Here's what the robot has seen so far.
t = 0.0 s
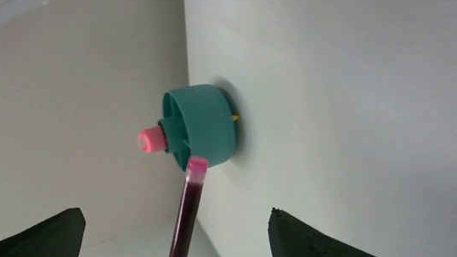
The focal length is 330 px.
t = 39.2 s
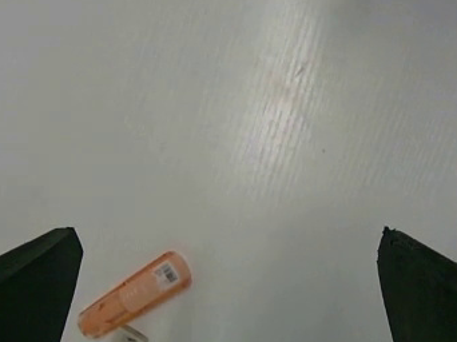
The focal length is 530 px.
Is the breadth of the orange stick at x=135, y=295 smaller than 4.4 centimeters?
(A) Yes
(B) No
(A)
